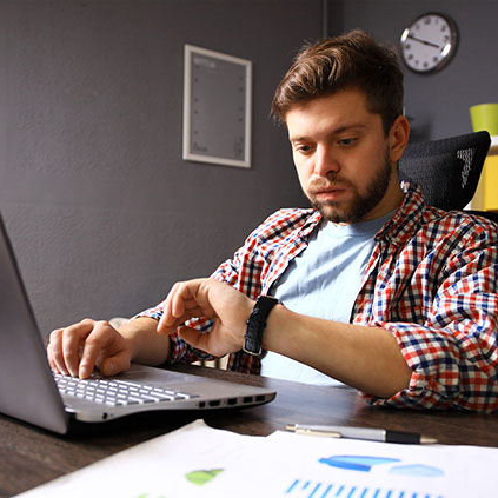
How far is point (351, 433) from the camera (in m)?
0.576
